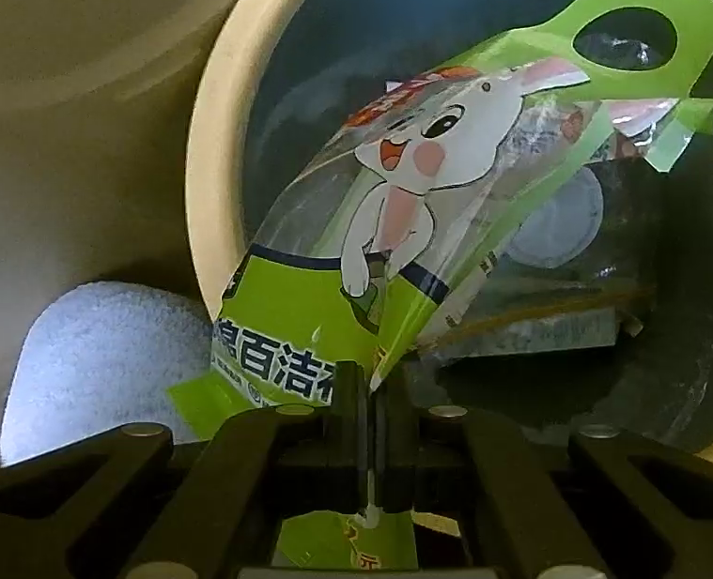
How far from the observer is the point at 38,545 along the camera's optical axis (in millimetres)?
64

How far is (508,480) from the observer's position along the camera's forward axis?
8.6 centimetres

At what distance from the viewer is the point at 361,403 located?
0.396 ft

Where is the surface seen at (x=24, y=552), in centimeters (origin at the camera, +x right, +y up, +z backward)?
(-3.4, -2.8, -6.2)

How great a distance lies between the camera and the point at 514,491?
0.271 ft

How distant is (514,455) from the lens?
93 mm

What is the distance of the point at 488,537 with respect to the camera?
0.081m

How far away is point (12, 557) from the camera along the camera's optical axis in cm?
6.1

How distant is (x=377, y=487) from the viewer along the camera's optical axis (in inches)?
4.16

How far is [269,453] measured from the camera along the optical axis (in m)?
0.095
